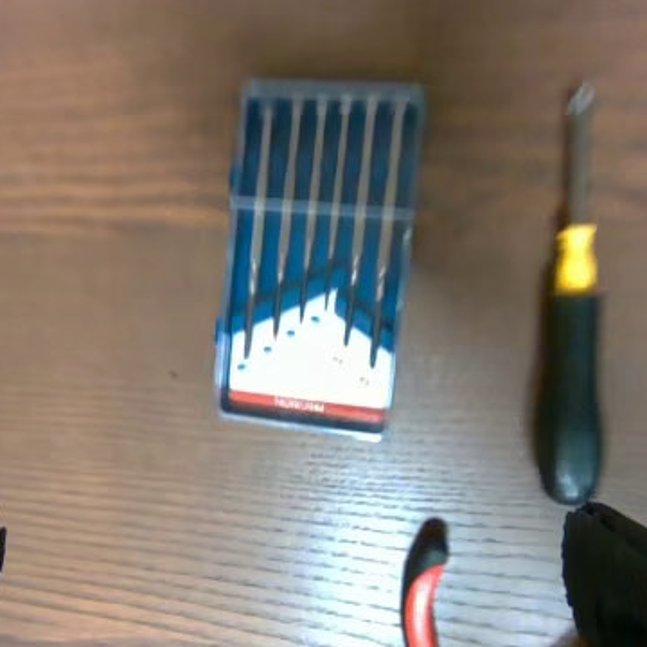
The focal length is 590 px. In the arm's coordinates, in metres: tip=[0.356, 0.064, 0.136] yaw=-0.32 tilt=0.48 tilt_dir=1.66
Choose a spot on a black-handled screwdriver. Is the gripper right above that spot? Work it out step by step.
Black-handled screwdriver: pixel (570, 398)
Going straight down, the gripper lands at: (354, 401)
Offset right in the picture ≈ 0.078 m
Offset up in the picture ≈ 0.005 m
Picture right, in the arm's axes = (cos(yaw), sin(yaw)) = (cos(-0.32), sin(-0.32)) = (0.949, -0.315)
Picture up, in the arm's axes = (-sin(yaw), cos(yaw)) = (0.315, 0.949)
Move = offset right × picture right + offset up × picture up = 0.078 × (0.949, -0.315) + 0.005 × (0.315, 0.949) = (0.076, -0.020) m
Target = tip + move = (0.356, 0.064) + (0.076, -0.020) = (0.432, 0.044) m
Length of the move = √(0.076² + (-0.020)²) = 0.079 m
Lined up (within 0.02 m)? 0.079 ≥ 0.02, so no
